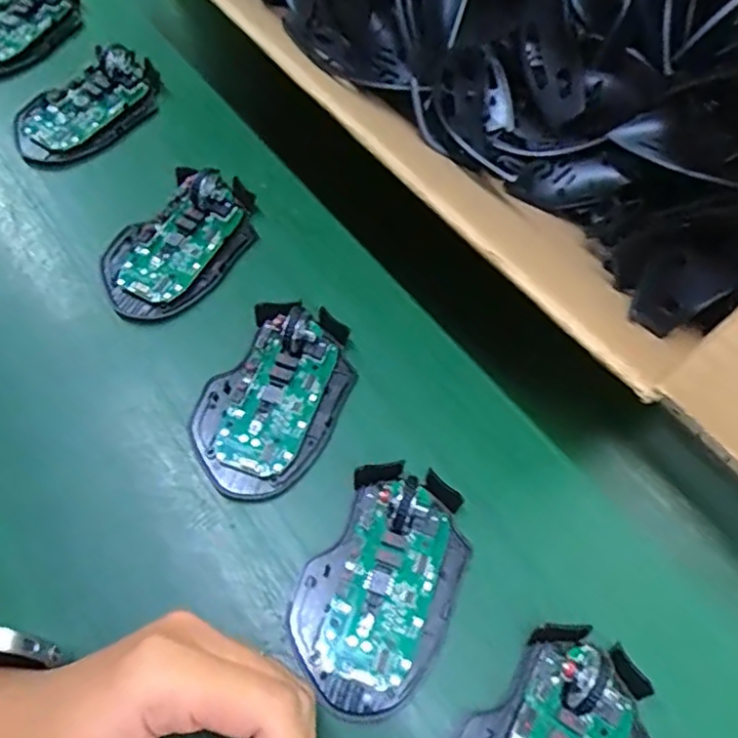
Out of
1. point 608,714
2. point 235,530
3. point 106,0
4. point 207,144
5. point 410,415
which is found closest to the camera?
point 608,714

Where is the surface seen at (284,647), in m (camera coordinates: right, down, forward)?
(-0.040, 0.132, 0.305)

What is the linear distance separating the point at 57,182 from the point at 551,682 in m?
0.433

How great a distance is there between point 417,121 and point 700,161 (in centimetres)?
14.2

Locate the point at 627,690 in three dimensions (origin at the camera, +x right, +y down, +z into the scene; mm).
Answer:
(120, 149, 299)

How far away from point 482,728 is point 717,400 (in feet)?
0.588

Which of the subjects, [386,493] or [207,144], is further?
[207,144]

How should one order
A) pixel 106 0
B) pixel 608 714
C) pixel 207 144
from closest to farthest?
pixel 608 714 < pixel 207 144 < pixel 106 0

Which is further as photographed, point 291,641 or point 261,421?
point 261,421

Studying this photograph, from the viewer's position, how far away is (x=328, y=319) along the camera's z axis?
0.378 meters

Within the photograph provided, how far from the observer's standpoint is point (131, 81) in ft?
1.543

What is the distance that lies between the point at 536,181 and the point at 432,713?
27.6cm

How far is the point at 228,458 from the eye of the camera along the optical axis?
340 millimetres

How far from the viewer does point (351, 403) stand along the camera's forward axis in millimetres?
365

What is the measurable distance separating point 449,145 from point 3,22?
1.305 ft

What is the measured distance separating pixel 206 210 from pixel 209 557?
8.55 inches

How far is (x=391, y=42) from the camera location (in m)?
0.360

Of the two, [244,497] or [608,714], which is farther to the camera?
[244,497]

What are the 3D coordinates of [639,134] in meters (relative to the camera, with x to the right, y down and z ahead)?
(0.140, -0.121, 0.329)

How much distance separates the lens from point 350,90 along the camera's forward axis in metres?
0.345

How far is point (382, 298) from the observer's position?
0.410 metres

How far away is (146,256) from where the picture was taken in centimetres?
39.4

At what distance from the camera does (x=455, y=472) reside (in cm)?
34.8
